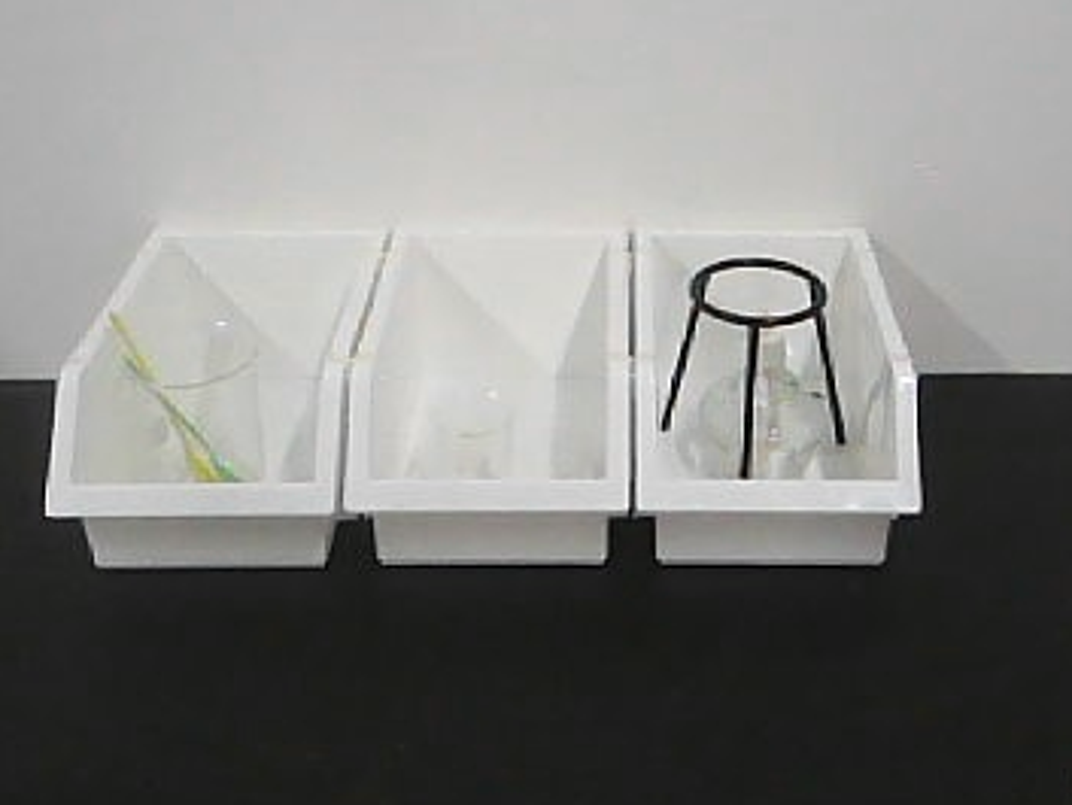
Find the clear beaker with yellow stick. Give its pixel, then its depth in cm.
(208, 399), 98.5 cm
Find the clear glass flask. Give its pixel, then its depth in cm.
(791, 445), 91.1 cm
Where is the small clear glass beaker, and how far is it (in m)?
(475, 417), 0.969 m
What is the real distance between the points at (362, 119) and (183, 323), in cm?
18.5
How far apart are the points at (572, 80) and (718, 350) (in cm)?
20.9
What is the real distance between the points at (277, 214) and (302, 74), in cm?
10.0
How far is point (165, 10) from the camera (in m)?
0.927
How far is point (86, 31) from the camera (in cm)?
93.7
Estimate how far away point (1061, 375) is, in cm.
103.2
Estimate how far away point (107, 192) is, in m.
0.983
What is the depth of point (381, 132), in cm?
96.0
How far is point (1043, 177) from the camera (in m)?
0.974
